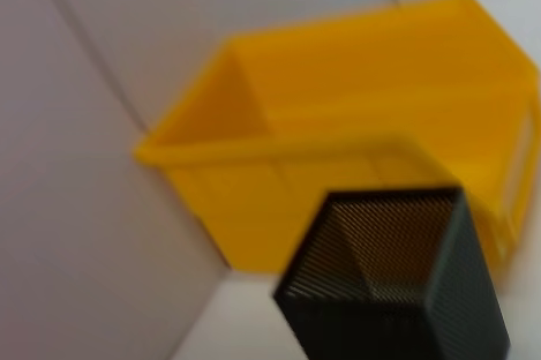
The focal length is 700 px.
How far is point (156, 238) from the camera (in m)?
0.454
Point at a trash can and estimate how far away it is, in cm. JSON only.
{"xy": [396, 351], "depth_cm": 30.0}
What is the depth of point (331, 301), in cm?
29.1
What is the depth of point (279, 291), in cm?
30.6
